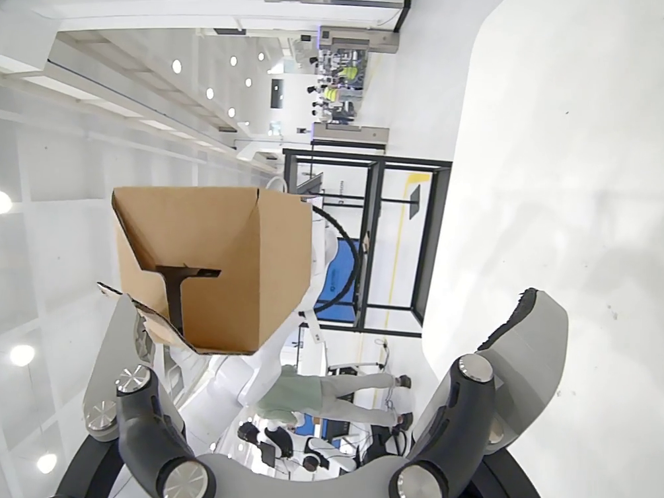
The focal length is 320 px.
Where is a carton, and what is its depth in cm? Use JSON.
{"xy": [240, 260], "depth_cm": 15.9}
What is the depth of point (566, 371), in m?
0.271
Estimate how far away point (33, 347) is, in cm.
328.3
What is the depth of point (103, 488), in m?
0.076
